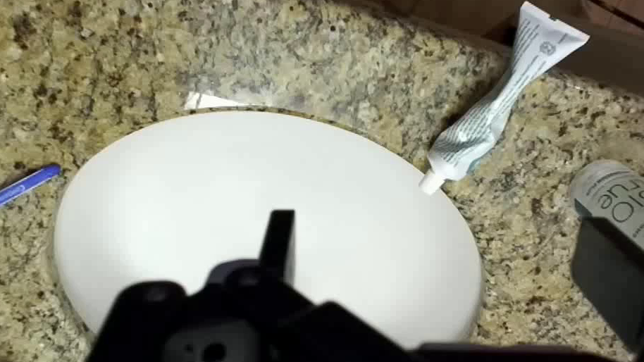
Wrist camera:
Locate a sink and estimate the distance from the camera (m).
(x=211, y=170), 0.457 meters
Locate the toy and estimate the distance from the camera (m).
toy not found
